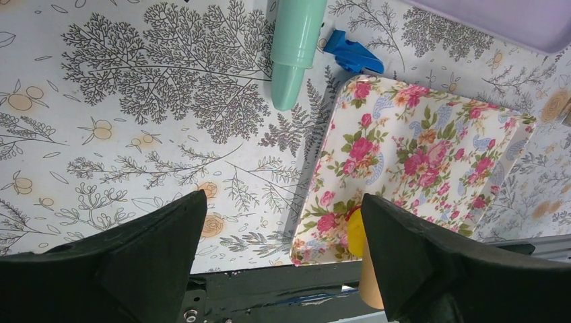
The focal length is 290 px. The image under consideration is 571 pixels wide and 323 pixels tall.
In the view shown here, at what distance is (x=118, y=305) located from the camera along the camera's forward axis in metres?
0.075

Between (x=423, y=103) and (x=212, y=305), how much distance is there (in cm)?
31.7

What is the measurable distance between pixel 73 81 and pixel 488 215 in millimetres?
544

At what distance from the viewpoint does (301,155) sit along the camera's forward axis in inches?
10.88

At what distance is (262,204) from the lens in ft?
0.943

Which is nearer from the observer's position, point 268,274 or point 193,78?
point 193,78

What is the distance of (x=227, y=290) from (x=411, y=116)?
0.275 m

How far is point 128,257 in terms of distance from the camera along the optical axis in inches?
3.12

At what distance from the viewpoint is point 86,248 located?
0.246 feet

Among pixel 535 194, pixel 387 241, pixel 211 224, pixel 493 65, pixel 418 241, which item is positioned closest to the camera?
pixel 418 241

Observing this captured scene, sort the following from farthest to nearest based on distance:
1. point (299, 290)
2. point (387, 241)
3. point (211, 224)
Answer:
point (299, 290), point (211, 224), point (387, 241)

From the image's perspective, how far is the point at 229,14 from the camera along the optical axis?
20.2 centimetres

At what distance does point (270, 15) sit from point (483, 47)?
0.758ft

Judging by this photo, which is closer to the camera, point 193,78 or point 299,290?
point 193,78

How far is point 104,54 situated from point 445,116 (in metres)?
0.321

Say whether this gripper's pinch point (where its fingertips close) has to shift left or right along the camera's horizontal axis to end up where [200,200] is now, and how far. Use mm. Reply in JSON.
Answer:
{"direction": "left", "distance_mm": 41}

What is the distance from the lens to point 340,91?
0.242m

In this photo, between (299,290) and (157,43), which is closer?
(157,43)

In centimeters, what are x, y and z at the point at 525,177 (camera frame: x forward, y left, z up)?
(44.0, -36.7, -2.1)

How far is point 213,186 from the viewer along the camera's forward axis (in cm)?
25.9

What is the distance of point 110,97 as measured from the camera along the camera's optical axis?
0.200 m

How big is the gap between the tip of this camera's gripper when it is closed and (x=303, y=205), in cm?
14.1

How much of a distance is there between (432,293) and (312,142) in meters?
0.205

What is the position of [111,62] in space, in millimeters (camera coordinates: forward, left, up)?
(191, 117, 68)

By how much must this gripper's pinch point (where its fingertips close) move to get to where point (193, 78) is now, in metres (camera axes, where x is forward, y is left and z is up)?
(0.064, 0.067, 0.082)

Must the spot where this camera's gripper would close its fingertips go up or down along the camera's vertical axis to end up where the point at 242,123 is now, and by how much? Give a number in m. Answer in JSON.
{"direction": "up", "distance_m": 0.053}

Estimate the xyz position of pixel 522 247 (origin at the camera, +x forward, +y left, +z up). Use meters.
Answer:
(0.537, -0.443, -0.155)
